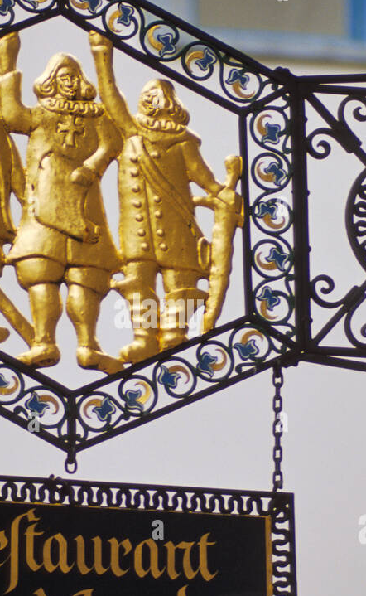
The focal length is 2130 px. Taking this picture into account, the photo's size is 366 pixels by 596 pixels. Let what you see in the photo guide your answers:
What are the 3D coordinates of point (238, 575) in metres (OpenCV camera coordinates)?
(0.12, 0.63, 4.79)

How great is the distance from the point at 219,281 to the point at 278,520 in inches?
22.9

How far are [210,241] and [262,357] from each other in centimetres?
38

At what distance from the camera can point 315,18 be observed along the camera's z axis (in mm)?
8656

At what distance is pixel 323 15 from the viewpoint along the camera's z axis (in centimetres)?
867

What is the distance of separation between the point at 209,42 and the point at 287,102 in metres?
0.26

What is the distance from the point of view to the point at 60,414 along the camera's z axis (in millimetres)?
4898

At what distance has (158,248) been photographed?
16.5 feet

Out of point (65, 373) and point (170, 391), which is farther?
point (65, 373)

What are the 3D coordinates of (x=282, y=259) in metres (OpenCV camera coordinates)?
(0.23, -0.09, 4.92)

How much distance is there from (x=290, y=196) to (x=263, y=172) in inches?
9.1

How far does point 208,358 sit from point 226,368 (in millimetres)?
107

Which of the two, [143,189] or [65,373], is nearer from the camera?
[143,189]

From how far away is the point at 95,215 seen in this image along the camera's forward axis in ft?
16.4

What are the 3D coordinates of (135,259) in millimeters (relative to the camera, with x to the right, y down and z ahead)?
(-112, -89, 5011)

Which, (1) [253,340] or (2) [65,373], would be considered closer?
(1) [253,340]

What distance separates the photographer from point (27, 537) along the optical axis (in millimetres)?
4718

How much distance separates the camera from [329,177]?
27.2 ft

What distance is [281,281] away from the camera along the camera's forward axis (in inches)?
200

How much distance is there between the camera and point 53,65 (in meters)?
5.14

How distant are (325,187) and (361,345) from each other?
3638 millimetres
